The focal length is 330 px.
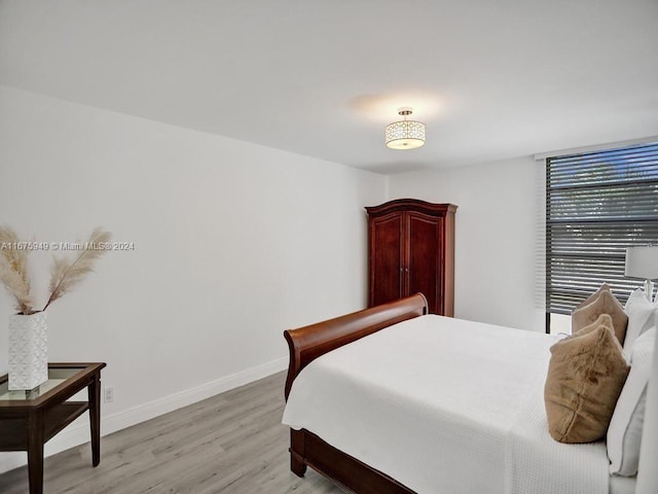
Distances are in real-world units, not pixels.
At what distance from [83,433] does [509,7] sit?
3.44 meters

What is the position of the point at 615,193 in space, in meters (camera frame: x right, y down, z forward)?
(2.81, -0.52, 3.28)

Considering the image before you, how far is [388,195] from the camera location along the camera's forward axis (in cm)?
504

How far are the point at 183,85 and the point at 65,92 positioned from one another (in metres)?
0.79

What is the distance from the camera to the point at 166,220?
275cm

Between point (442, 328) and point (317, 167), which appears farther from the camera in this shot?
point (317, 167)

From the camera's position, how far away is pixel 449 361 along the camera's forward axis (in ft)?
6.73

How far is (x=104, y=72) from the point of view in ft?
6.16

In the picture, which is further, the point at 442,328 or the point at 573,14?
the point at 442,328

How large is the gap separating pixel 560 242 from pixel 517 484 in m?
3.14

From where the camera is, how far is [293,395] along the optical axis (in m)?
1.97

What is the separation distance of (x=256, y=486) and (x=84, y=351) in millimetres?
1503

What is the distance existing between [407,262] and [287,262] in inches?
61.3

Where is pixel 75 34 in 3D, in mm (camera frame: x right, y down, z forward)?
(-1159, -971, 1529)

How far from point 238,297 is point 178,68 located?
80.7 inches

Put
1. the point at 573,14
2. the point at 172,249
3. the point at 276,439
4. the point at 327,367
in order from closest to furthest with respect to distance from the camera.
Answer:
the point at 573,14, the point at 327,367, the point at 276,439, the point at 172,249

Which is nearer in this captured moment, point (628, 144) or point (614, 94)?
point (614, 94)

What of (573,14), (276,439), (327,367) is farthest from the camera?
(276,439)

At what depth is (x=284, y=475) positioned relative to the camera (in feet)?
6.54

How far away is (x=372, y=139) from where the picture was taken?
319 centimetres

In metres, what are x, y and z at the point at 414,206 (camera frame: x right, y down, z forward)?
(1.08, -0.51, 4.19)

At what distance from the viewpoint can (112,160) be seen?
2.46 meters

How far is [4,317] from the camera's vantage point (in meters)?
2.02
